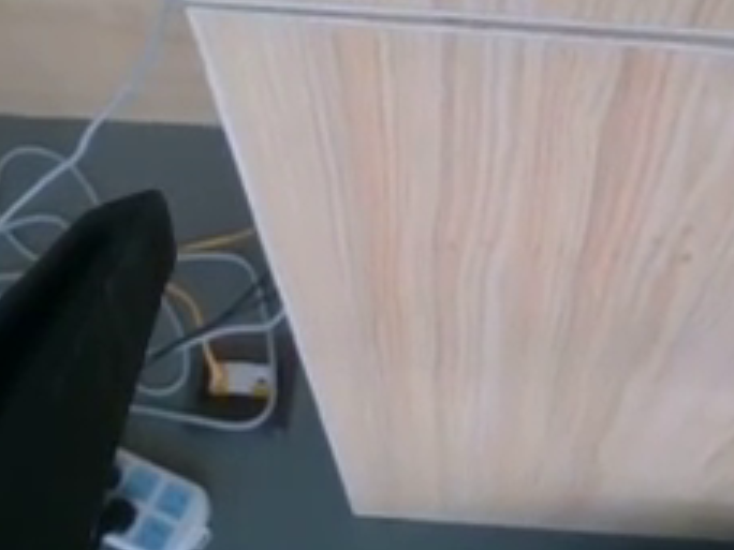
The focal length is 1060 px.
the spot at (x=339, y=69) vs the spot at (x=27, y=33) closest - the spot at (x=339, y=69)
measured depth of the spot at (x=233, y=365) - 109.8 centimeters
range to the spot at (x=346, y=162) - 47.4 centimeters
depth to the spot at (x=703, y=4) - 36.0 centimeters
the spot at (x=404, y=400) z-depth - 72.8 centimeters
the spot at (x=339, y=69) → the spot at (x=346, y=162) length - 6.4 centimeters
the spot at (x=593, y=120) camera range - 42.6 centimeters
